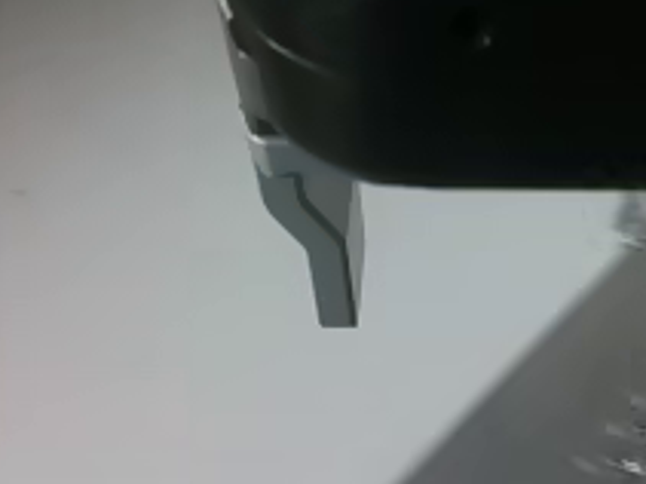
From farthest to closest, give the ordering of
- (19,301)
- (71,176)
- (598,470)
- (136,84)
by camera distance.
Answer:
(136,84) → (71,176) → (19,301) → (598,470)

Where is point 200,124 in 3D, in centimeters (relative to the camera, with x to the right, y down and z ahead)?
(-6.1, -5.9, 48.4)

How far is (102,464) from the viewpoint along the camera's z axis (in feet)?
1.171

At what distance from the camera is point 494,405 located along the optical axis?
36.7cm

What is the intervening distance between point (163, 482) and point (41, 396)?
0.208 ft

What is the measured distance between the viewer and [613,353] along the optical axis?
1.258 ft

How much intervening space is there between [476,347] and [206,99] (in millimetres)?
204

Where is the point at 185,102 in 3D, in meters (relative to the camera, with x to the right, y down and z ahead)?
(-0.070, -0.072, 0.497)

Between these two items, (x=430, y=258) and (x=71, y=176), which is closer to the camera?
(x=430, y=258)

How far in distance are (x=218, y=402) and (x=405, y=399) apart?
7.3cm

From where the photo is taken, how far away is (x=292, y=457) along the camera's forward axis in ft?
1.166

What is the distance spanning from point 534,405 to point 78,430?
6.91 inches

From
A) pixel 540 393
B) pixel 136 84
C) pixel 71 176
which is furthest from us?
pixel 136 84

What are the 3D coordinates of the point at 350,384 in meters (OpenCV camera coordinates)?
(0.011, 0.058, 0.378)

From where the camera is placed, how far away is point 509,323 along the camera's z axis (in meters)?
0.397

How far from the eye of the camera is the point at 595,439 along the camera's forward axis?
1.167ft

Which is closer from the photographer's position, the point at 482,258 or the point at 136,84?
the point at 482,258

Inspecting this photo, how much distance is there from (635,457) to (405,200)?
165 mm

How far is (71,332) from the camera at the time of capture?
1.308 ft

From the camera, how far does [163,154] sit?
18.46 inches

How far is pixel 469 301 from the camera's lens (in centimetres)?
40.5

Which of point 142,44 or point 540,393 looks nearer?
point 540,393

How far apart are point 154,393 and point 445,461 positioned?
0.383 ft
